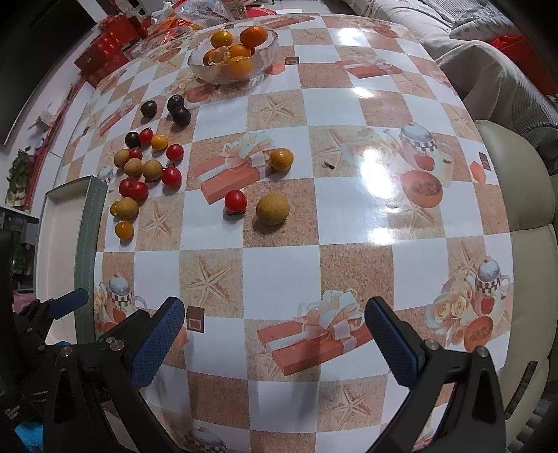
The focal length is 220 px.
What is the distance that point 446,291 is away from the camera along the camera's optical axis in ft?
0.506

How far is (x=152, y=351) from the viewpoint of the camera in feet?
0.228

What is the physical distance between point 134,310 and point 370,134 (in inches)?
12.79

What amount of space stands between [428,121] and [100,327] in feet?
1.657

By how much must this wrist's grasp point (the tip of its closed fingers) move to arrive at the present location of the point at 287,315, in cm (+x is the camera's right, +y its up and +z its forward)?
(1.0, -3.0, 4.5)

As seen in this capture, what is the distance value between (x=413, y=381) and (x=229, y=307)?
15.9 cm

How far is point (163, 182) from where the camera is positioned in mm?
219

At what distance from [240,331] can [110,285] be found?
0.180 metres

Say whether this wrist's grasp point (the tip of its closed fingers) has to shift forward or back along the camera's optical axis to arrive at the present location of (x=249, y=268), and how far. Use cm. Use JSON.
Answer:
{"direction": "forward", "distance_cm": 5.7}

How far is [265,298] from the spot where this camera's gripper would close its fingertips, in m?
0.053

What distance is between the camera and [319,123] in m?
0.203

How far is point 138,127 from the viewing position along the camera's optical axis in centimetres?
24.9

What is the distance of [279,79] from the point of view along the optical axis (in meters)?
0.225

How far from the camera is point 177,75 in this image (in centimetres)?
26.1

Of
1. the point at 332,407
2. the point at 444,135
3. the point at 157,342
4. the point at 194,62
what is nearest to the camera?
the point at 157,342

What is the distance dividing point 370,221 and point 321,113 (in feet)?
0.431

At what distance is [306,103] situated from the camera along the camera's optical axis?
21.1 centimetres

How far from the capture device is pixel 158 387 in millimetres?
177

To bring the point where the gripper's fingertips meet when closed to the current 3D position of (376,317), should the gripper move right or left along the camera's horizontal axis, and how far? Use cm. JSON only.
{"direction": "right", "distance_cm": 5.0}

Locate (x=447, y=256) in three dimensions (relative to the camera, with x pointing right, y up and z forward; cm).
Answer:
(17.2, -1.8, 16.0)

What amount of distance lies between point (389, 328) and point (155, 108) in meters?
0.362

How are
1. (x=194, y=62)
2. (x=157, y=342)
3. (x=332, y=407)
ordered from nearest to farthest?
(x=157, y=342) → (x=332, y=407) → (x=194, y=62)

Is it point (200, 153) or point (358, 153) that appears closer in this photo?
point (358, 153)

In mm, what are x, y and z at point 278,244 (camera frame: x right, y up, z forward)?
(4, -6, 187)

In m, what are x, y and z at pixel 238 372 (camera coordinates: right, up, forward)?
(-0.033, -0.125, 0.171)

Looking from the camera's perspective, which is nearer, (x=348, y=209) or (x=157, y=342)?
(x=157, y=342)

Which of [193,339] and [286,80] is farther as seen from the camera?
[286,80]
